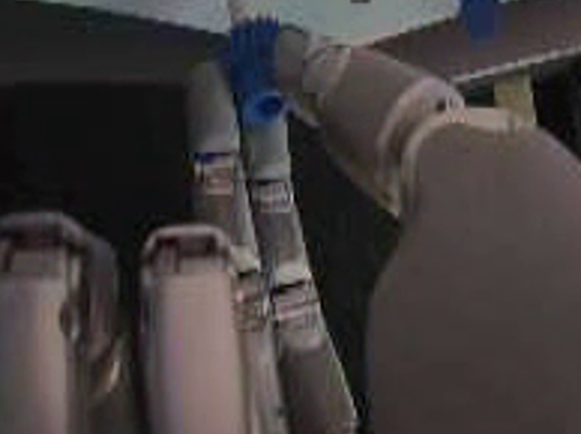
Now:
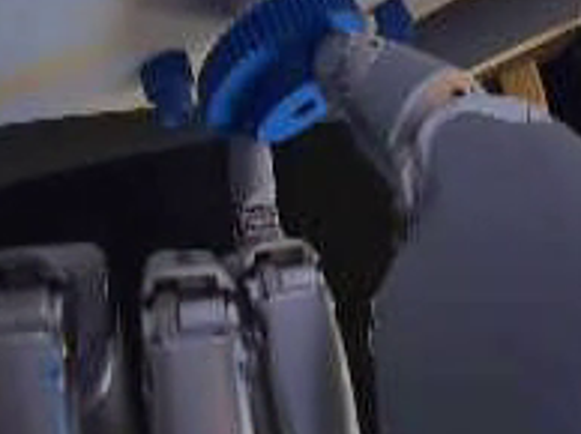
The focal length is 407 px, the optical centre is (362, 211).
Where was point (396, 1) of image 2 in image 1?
out of view
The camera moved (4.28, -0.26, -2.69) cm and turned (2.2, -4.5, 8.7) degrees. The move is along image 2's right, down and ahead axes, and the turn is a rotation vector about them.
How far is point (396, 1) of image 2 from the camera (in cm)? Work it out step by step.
Same point in image 1: out of view, so can't triangulate
Depth ≈ 20.3 cm
